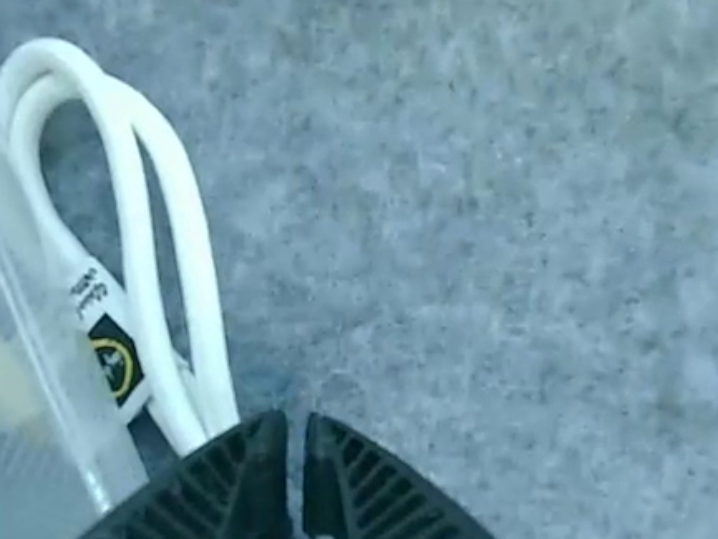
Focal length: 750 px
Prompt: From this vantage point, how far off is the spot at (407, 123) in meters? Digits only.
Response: 0.146

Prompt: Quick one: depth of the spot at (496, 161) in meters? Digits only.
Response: 0.145

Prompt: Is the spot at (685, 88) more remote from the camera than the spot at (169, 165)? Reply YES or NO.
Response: YES

